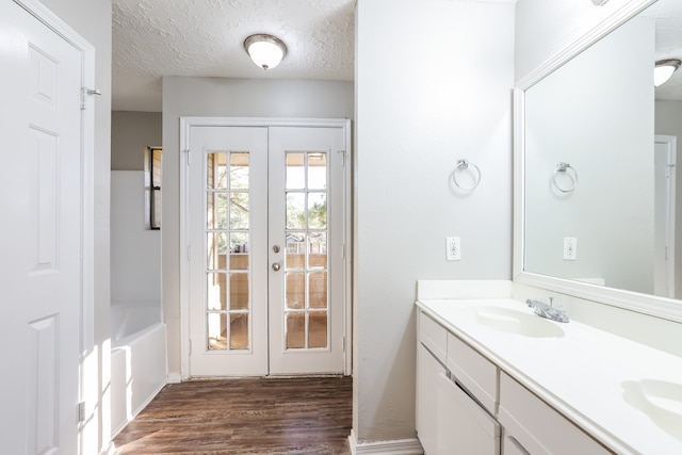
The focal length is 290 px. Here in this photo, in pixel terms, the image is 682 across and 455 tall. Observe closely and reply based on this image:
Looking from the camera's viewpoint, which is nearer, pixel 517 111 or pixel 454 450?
pixel 454 450

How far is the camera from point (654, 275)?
996mm

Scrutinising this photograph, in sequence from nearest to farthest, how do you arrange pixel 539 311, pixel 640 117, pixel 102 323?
pixel 640 117
pixel 539 311
pixel 102 323

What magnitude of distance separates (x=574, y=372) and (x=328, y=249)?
6.08 ft

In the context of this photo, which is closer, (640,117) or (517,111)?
(640,117)

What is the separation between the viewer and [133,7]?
1666 millimetres

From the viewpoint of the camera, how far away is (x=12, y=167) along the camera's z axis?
112cm

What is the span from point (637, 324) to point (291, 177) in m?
2.19

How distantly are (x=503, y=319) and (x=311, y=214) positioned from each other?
1.59 meters

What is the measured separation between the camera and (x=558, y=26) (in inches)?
53.4

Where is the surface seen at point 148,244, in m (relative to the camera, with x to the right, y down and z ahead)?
(-1.92, 0.17, 2.92)

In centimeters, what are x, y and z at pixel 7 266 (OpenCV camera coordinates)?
(-125, 15, 110)

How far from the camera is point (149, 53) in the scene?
2.09 m

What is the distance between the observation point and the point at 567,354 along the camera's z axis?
90 cm

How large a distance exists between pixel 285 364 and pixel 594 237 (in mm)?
2243

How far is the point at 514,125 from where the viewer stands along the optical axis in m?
1.61

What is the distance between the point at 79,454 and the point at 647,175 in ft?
8.89

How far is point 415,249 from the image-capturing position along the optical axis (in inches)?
62.9

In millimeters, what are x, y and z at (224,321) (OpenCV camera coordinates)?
(-977, 785, 2449)

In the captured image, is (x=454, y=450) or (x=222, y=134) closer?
(x=454, y=450)

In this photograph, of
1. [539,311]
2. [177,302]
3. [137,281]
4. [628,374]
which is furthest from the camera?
[137,281]

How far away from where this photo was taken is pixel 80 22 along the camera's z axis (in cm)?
144

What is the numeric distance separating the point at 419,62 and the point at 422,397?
1759 mm
